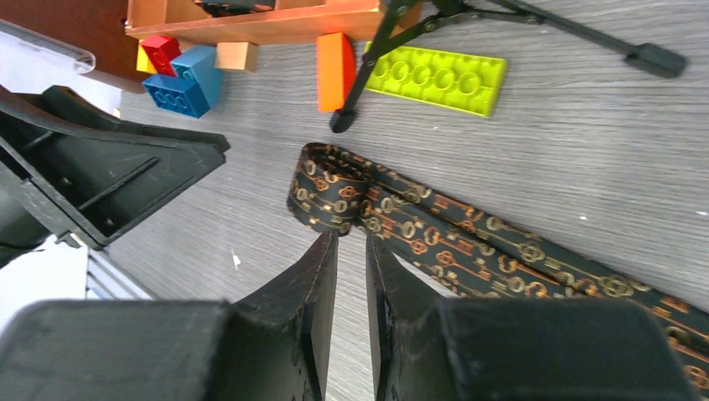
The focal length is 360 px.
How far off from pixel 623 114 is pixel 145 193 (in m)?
0.262

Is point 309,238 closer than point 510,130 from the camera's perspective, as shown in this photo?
No

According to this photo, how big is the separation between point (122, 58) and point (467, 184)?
0.438m

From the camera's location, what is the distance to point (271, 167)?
0.331m

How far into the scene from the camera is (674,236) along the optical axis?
0.165 m

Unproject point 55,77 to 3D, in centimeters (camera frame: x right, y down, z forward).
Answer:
(-44.5, -18.4, 52.9)

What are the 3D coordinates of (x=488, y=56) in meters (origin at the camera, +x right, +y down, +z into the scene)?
(0.078, -0.086, 0.213)

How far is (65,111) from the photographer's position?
0.801ft

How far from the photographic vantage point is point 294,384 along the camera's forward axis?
0.063 meters

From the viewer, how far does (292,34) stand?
28.4 centimetres

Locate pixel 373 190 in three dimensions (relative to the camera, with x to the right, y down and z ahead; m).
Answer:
(0.012, -0.008, 0.253)

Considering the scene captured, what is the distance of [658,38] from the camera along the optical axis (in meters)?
0.167

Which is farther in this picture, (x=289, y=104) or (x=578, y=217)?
(x=289, y=104)

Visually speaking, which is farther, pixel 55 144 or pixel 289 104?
pixel 289 104

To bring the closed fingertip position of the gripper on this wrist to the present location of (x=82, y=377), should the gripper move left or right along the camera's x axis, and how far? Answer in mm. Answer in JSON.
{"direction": "left", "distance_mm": 20}

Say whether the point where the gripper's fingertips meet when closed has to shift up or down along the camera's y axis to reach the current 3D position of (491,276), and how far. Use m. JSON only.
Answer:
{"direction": "down", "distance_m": 0.026}

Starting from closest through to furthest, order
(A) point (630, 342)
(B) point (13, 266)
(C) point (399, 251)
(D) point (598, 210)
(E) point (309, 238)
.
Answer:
1. (A) point (630, 342)
2. (D) point (598, 210)
3. (C) point (399, 251)
4. (E) point (309, 238)
5. (B) point (13, 266)

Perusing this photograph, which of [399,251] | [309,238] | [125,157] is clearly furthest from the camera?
[309,238]

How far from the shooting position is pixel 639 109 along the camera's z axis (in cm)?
17.2

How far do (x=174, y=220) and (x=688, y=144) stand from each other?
46.6 cm

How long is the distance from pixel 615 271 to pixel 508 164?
0.075 m

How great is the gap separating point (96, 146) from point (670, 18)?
0.970 feet

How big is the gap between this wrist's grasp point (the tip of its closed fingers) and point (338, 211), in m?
0.090

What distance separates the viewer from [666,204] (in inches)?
6.54

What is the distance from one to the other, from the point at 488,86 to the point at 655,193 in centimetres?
9.7

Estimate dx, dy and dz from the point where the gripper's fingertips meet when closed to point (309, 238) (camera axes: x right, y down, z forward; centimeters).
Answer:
(-3.6, 1.4, 15.4)

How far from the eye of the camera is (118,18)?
1.378 feet
